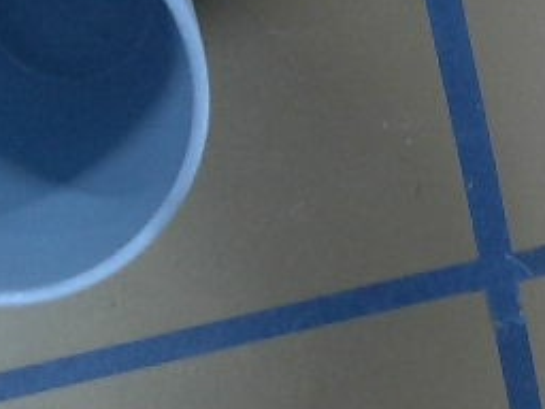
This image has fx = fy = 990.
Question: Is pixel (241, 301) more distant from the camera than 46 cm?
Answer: No

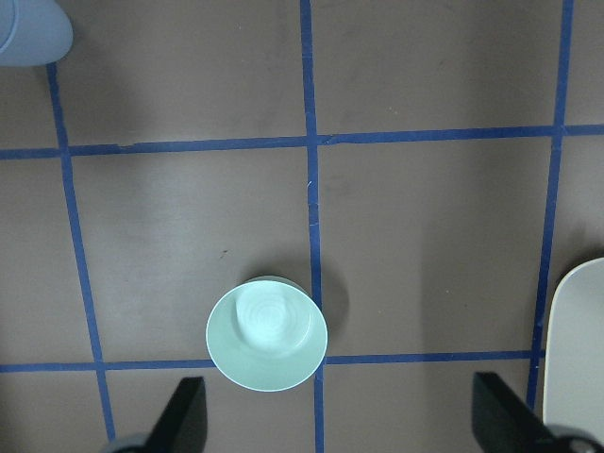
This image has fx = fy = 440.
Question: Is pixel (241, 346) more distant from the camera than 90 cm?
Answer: No

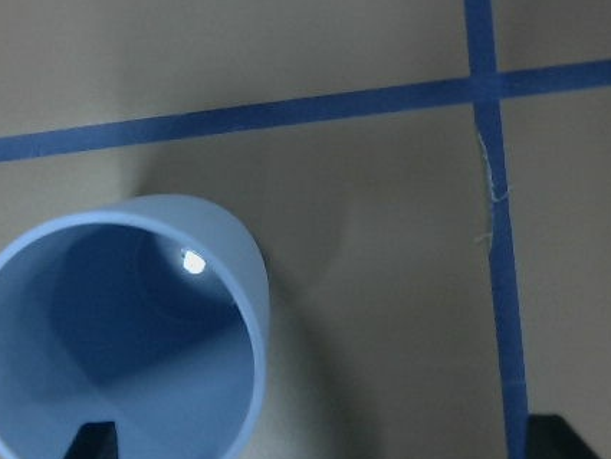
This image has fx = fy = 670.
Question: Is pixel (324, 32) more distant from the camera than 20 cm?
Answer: Yes

